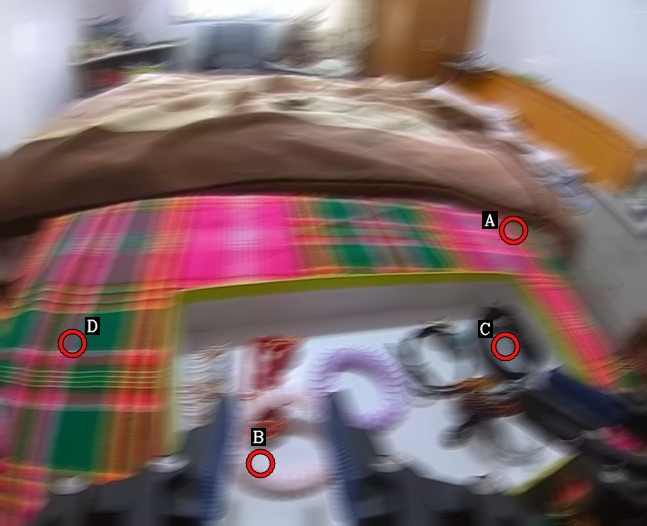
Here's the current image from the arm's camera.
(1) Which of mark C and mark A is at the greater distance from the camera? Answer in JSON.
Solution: {"answer": "mark A"}
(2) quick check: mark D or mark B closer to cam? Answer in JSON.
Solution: {"answer": "mark B"}
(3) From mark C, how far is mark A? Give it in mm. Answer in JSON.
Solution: {"answer_mm": 236}
